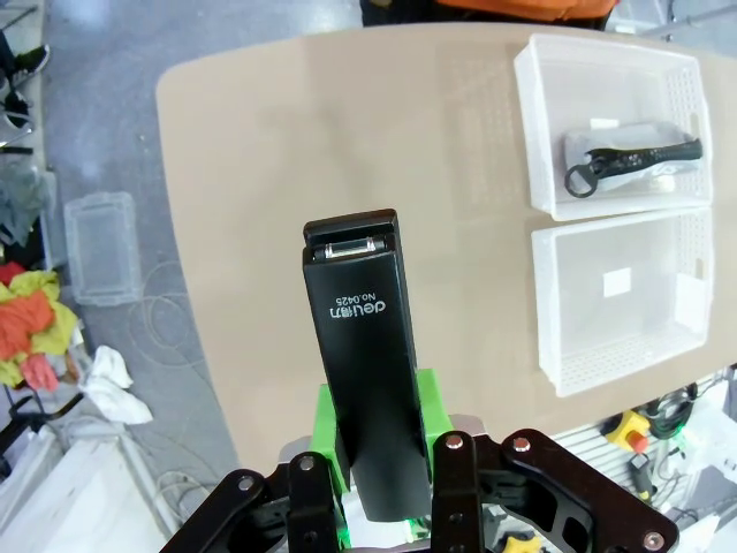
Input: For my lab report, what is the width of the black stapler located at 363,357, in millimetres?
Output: 26 millimetres wide.
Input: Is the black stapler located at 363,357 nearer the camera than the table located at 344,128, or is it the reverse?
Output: The closer one is the black stapler.
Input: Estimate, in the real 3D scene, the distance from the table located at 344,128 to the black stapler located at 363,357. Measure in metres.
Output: They're about 0.393 metres apart.
